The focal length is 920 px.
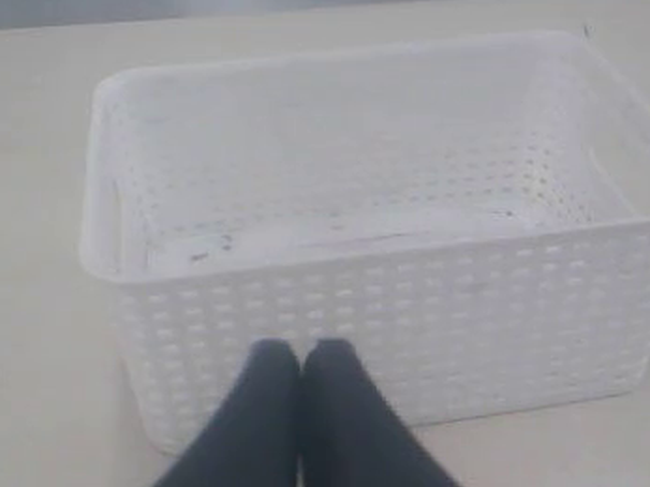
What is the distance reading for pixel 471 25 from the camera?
617 mm

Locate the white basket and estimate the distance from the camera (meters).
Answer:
[394,221], 0.437 meters

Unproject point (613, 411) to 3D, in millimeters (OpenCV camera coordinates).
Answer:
(106, 61, 347)

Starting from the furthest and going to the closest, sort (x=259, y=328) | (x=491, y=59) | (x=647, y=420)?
(x=491, y=59)
(x=647, y=420)
(x=259, y=328)

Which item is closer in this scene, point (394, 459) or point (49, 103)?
point (394, 459)

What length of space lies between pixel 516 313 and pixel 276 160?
15.3cm

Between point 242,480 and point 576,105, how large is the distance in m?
0.354

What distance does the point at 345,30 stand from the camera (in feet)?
2.023

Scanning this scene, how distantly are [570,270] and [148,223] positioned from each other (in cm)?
20.2

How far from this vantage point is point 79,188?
476 millimetres

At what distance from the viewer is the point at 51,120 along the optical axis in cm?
53.4

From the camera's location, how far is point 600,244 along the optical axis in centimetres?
29.6

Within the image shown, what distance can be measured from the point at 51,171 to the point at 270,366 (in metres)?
0.410

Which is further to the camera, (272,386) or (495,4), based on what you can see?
(495,4)

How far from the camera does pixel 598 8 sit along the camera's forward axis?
2.072 feet

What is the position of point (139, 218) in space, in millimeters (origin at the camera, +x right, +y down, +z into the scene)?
(-83, -11, 412)

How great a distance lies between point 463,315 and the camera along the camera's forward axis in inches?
11.99

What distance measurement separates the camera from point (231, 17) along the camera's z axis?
64.6 centimetres
